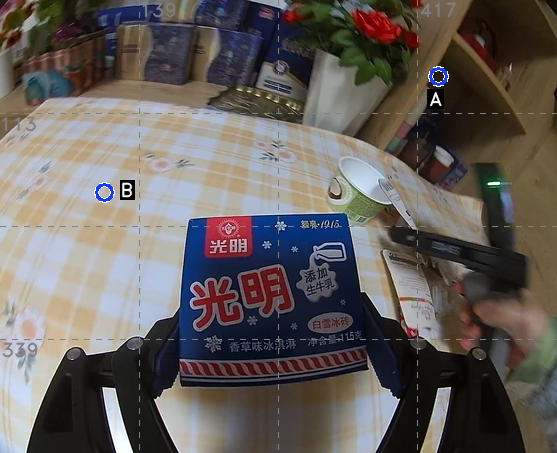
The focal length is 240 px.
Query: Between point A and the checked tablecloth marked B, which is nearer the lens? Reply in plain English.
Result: Comparing the checked tablecloth marked B with point A, the nearer to the camera is the checked tablecloth marked B.
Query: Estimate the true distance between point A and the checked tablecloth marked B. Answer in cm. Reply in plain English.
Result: The 3D distance between point A and the checked tablecloth marked B comes to 96.7 centimetres.
